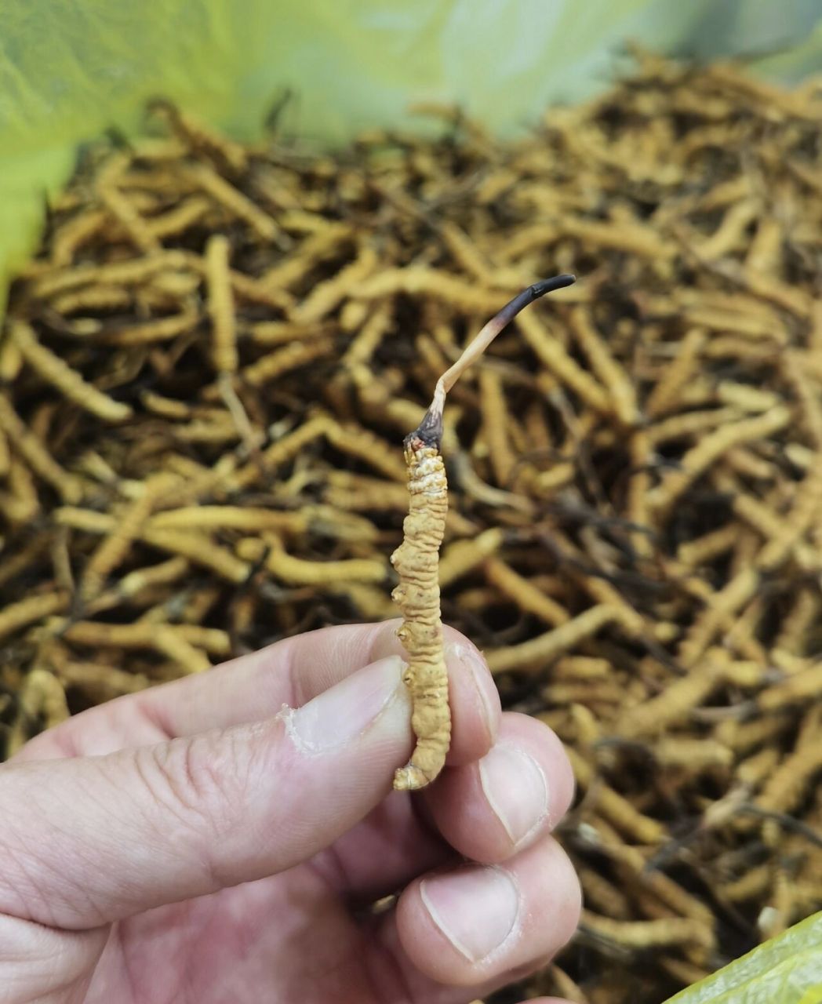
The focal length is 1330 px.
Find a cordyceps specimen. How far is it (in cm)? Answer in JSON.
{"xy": [427, 552], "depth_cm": 17.4}
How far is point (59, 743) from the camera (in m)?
0.234
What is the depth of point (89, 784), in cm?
18.3
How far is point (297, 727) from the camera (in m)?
0.187
